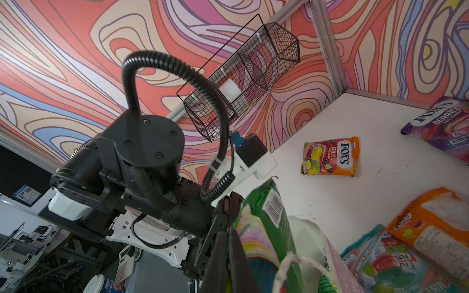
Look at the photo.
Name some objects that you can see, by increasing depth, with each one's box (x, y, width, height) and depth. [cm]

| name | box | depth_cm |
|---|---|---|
| orange candy bag | [301, 137, 59, 39] | 48.1 |
| black wire basket | [177, 14, 123, 128] | 57.6 |

